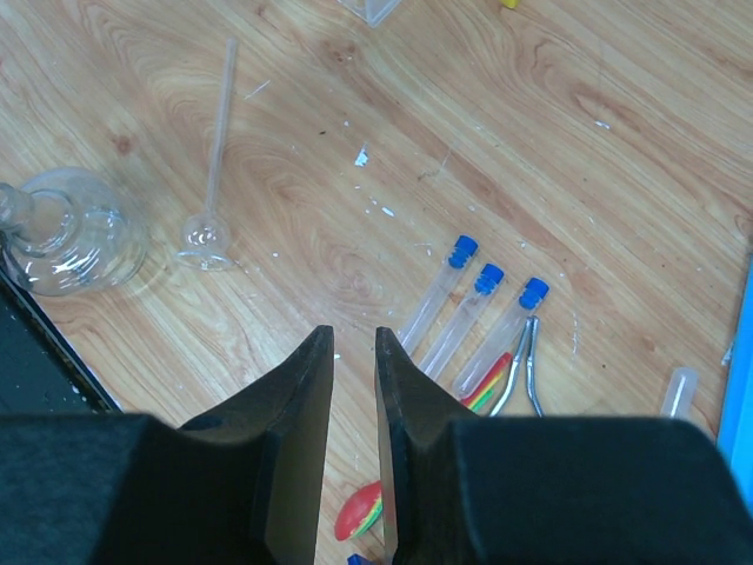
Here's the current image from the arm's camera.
> What side-to-side motion aligns the claw with the blue-capped test tube located at (417, 326), in cm? Reply in plain English.
Roughly 3.3 centimeters right for the blue-capped test tube located at (417, 326).
> Still short of the blue-capped test tube located at (417, 326) after the jaws advance 6 centimeters straight ahead?
Yep
